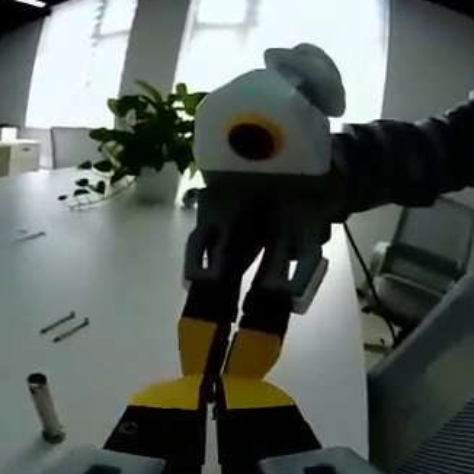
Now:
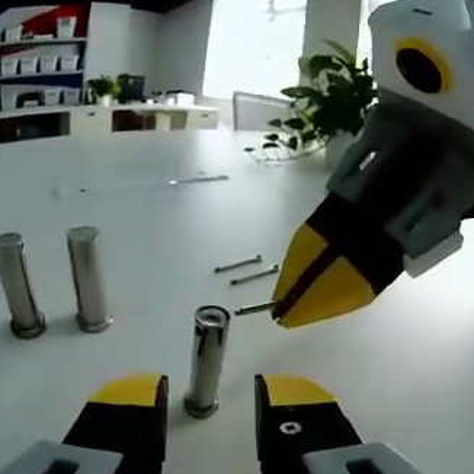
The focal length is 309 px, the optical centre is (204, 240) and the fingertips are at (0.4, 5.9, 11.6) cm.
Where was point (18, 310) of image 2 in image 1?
out of view
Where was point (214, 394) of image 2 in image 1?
[57, 426]
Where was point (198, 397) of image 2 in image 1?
[49, 429]
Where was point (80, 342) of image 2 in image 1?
out of view
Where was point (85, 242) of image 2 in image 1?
out of view
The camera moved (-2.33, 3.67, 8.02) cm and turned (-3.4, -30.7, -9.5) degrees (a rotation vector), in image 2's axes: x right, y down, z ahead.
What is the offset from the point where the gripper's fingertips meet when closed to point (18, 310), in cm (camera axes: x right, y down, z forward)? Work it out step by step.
Same point in image 1: out of view, so can't triangulate
Estimated depth ≈ 15.8 cm
Right of the camera ≈ -11.2 cm
Down from the camera ≈ 4.2 cm
From the fingertips = (right, down, depth) - fingertips = (-11.2, 4.2, 15.8) - (0.4, 5.9, 11.6) = (-11.6, -1.7, 4.2) cm
Would closing now pinch that exact spot? no
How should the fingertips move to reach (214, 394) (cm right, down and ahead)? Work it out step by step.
Same point in image 1: (57, 426)
Lens distortion: too large to triangulate
Estimated depth ≈ 13.4 cm
Right of the camera ≈ 0.5 cm
Down from the camera ≈ 7.3 cm
From the fingertips = (right, down, depth) - fingertips = (0.5, 7.3, 13.4) - (0.4, 5.9, 11.6) = (0.1, 1.4, 1.8) cm
Would closing now pinch that exact spot? no
